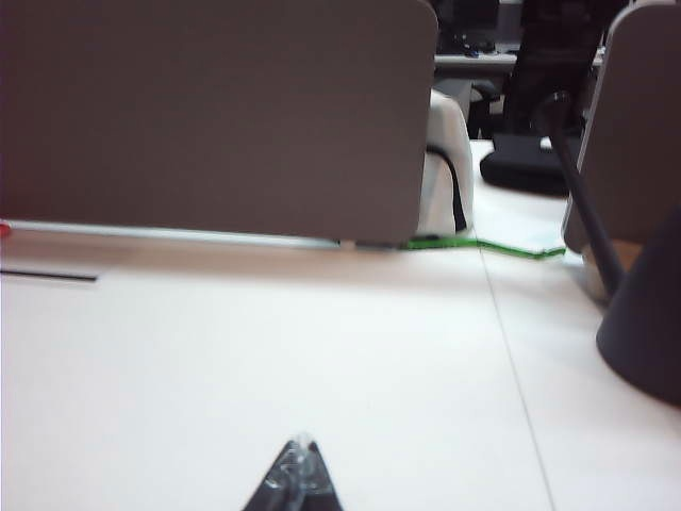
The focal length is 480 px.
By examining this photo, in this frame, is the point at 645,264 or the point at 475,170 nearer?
the point at 645,264

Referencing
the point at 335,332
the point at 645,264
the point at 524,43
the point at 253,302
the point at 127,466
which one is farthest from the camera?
the point at 524,43

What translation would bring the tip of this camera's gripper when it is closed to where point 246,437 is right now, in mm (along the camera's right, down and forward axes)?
(-76, 119, 318)

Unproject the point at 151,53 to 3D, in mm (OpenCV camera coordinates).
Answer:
(-246, -253, 614)

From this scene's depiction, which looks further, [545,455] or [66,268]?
[66,268]

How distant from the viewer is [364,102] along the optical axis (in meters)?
0.61

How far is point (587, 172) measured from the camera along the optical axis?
63.9cm

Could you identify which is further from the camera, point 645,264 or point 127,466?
point 645,264

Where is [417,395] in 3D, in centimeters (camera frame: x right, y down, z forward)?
(6.7, 13.5, 46.1)

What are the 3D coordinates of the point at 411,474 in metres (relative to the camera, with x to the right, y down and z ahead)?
(0.051, 0.173, 0.383)

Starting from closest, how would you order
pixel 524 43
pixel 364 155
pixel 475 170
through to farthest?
pixel 364 155, pixel 475 170, pixel 524 43

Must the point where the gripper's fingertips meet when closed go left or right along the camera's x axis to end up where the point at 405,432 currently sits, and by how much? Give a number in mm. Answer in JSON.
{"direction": "right", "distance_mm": 60}

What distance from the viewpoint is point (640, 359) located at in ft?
1.54

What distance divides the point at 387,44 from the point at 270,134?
188mm

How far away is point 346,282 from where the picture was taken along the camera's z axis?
64.6cm

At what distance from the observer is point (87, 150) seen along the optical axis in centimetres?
68.5

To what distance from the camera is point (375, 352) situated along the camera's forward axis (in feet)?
1.69

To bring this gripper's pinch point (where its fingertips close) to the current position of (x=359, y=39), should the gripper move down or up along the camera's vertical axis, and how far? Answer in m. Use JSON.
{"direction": "up", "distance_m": 0.293}

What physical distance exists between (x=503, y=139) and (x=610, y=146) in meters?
0.61

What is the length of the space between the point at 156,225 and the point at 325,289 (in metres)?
0.29

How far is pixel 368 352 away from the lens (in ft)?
1.69

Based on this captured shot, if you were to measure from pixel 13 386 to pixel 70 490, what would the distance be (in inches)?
6.13

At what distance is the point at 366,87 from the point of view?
60.5 centimetres

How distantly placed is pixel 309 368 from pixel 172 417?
0.439 ft

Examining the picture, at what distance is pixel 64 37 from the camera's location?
616mm

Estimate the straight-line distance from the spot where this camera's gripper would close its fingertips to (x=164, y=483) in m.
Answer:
0.33

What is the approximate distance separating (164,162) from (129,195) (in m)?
0.08
